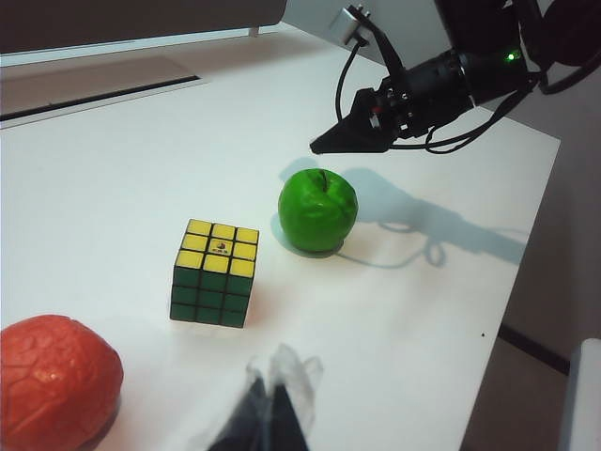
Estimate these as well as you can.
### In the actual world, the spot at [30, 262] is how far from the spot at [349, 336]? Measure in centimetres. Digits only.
26.6

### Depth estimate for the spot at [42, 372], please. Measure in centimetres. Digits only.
20.9

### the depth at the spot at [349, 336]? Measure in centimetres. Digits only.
36.1

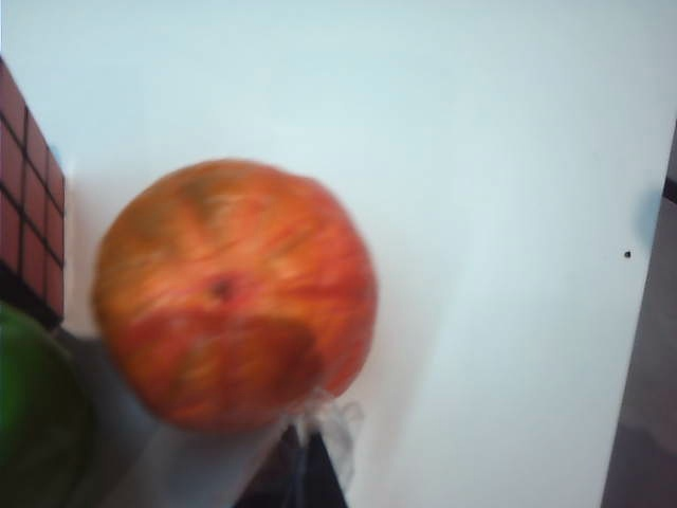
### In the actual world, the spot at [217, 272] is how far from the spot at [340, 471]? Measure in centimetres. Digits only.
9.0

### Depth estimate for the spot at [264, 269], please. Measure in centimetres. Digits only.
9.3

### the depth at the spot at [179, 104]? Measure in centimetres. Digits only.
19.5

